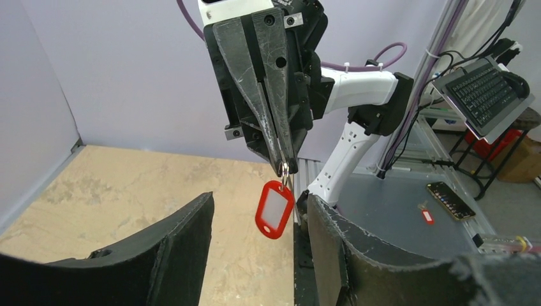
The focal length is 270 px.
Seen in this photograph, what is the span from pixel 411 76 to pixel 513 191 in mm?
2200

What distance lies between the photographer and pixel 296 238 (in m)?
0.716

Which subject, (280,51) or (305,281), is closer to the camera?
(280,51)

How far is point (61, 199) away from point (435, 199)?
1.112 m

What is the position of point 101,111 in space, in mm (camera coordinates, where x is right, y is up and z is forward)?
(-561, 141, 877)

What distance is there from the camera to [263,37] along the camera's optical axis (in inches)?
7.84

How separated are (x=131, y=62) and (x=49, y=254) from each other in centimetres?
52.4

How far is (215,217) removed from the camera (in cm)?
75.0

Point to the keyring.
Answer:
(284,169)

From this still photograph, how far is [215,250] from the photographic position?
67.8 cm

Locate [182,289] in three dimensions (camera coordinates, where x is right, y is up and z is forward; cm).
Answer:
(-3.2, -4.6, 9.4)

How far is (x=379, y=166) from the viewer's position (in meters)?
0.927

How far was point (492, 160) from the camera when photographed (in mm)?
2178

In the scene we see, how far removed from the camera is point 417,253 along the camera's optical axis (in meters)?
0.718

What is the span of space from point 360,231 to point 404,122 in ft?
2.632

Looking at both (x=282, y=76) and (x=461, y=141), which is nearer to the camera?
(x=282, y=76)

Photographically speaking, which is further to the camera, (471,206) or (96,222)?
(471,206)

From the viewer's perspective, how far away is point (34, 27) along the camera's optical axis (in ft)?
2.360
